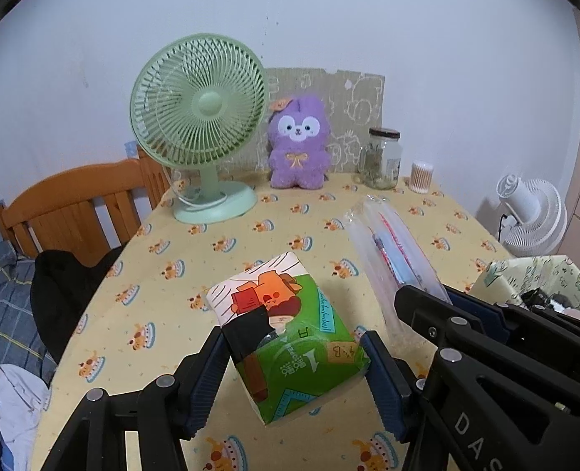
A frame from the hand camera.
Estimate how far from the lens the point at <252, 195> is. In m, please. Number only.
0.531
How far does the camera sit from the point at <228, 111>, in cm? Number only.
34.5
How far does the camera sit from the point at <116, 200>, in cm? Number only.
63.0
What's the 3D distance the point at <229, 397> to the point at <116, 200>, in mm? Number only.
686
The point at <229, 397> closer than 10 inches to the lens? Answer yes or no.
Yes
